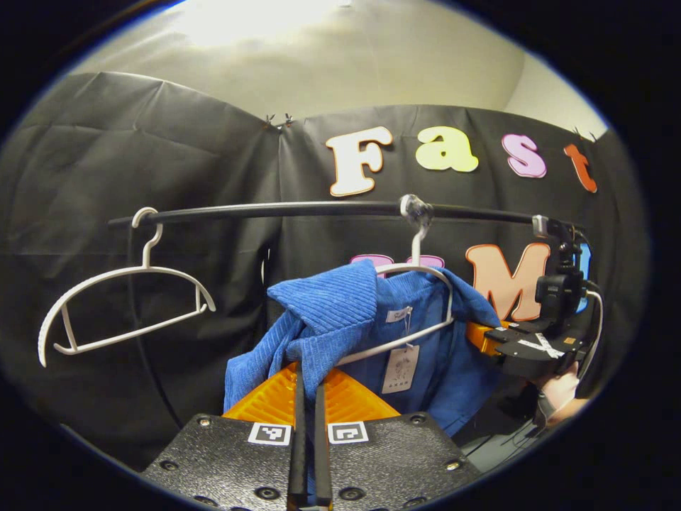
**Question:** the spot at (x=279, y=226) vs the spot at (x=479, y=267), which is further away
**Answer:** the spot at (x=279, y=226)

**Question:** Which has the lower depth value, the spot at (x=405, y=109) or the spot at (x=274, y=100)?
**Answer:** the spot at (x=405, y=109)

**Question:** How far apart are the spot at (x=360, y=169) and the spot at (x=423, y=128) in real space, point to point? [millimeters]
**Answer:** 327 millimetres

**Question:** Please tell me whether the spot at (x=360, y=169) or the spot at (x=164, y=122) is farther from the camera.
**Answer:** the spot at (x=360, y=169)

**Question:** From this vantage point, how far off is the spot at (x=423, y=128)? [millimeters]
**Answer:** 702 millimetres

